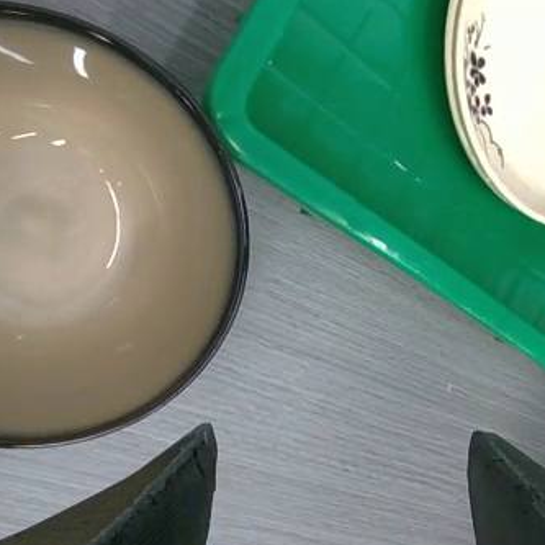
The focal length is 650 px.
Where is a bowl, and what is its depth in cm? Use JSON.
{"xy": [18, 229], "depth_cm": 23.3}
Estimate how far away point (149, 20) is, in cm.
23.3
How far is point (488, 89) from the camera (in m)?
0.29
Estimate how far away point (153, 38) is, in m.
0.23
